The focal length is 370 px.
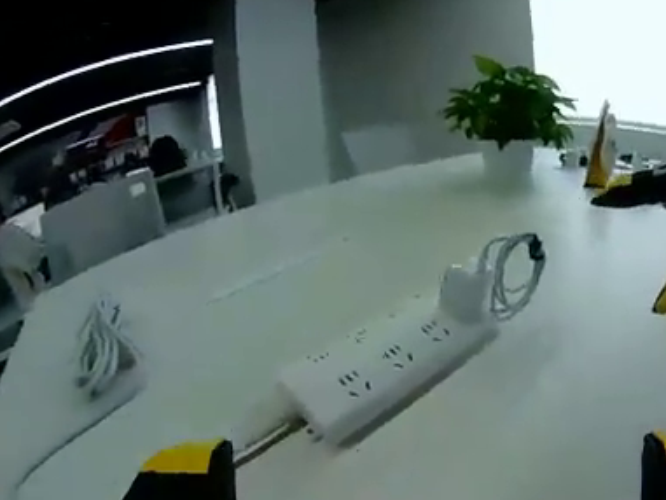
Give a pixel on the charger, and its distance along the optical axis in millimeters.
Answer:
[462,292], 306 millimeters

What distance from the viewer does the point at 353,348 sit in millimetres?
305

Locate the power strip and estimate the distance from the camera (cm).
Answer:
(378, 375), 27.1 cm

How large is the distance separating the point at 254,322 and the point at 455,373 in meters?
0.253

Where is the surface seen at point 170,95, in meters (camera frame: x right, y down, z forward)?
(-2.702, -2.388, 5.109)

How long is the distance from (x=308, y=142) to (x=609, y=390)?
2.968 meters

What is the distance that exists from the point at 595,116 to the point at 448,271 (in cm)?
227.1

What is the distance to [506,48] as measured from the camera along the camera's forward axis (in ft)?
6.799

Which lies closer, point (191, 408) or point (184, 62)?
point (191, 408)

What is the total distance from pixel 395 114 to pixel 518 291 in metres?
3.020

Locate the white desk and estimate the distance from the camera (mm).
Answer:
(553,462), 178 mm

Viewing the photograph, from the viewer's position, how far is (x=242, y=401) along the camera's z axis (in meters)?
0.309

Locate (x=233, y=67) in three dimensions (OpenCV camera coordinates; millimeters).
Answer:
(-859, -1410, 2604)

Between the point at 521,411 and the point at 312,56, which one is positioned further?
the point at 312,56

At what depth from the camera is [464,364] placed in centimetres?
29.6

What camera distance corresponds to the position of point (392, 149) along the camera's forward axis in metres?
1.615

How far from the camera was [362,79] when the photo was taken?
10.903ft

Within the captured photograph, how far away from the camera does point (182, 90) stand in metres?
5.194

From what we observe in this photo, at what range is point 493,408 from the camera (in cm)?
24.0

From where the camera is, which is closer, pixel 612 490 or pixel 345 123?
pixel 612 490
